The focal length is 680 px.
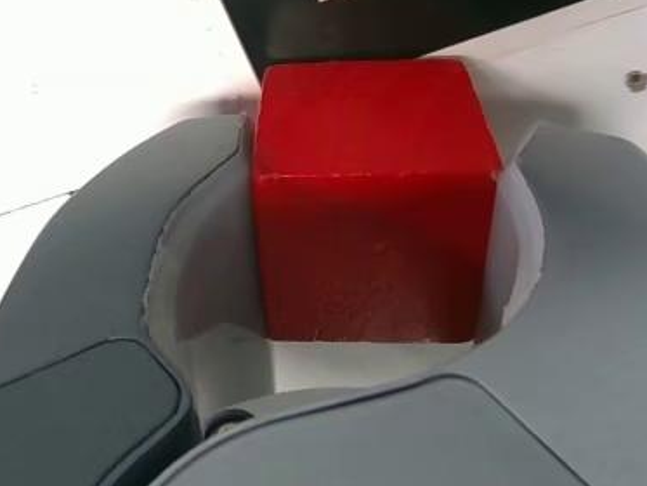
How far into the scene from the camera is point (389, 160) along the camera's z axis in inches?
4.31

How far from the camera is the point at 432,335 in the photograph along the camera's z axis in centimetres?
12.6

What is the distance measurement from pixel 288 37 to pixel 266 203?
0.04m

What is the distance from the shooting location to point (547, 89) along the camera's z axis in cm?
14.4

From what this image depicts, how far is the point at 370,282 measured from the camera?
0.12 m

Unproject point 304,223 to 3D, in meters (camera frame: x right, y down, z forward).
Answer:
(-0.003, -0.003, 0.111)

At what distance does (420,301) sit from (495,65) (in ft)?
0.17

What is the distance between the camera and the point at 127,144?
0.15 meters

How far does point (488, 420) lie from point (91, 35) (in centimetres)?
11.0

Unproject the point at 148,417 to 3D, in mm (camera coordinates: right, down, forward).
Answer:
(-18, 18, 69)

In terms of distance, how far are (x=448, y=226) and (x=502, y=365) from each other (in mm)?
45

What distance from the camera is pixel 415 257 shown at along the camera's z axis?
0.12m

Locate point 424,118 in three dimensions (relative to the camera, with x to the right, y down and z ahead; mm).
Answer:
(17, -22, 119)

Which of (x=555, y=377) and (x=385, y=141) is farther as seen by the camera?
(x=385, y=141)

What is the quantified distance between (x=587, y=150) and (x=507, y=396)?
51mm

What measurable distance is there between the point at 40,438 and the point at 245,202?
0.05m

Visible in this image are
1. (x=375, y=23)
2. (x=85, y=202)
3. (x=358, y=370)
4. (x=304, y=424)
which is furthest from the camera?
(x=358, y=370)

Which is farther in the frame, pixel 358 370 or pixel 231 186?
pixel 358 370

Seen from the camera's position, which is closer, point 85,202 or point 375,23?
point 85,202

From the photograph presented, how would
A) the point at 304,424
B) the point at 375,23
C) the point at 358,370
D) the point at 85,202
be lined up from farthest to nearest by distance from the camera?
the point at 358,370, the point at 375,23, the point at 85,202, the point at 304,424

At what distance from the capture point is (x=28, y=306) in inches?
3.21

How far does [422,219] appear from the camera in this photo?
11.1 cm

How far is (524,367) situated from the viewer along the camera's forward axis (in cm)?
6.9
